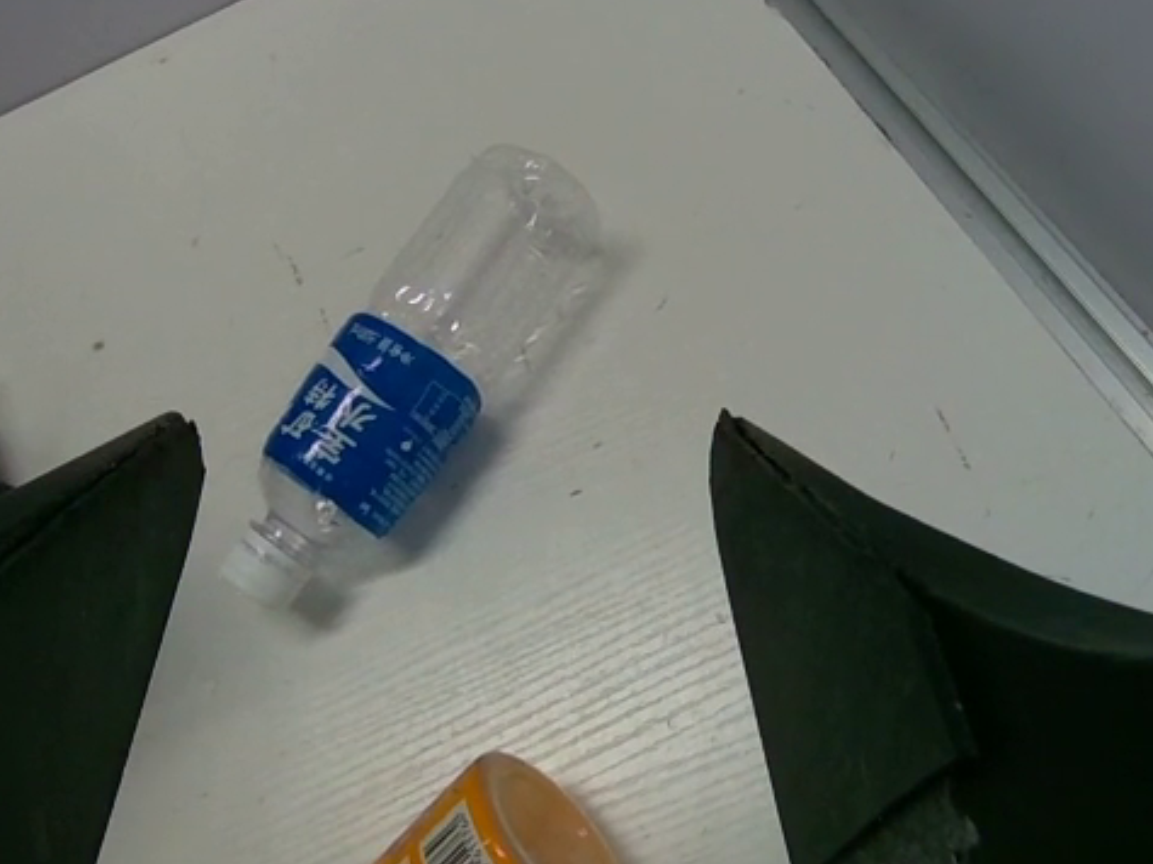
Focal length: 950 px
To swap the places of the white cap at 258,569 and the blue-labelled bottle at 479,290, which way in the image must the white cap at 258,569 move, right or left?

right

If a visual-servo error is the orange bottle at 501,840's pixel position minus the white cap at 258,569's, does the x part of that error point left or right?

right

